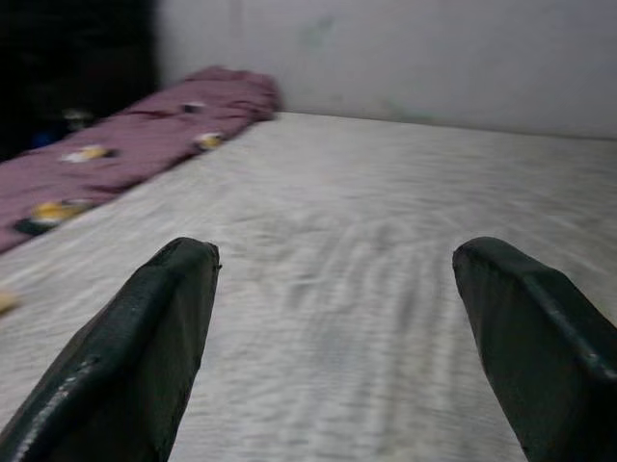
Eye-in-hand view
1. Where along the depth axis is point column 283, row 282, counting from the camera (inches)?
22.0 in
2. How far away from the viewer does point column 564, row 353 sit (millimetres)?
62 mm
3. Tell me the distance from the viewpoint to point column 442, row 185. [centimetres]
85.8 cm
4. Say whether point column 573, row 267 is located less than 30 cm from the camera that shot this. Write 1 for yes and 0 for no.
0
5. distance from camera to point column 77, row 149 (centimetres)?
101.9 cm
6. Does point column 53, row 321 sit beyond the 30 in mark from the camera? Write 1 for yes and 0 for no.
0
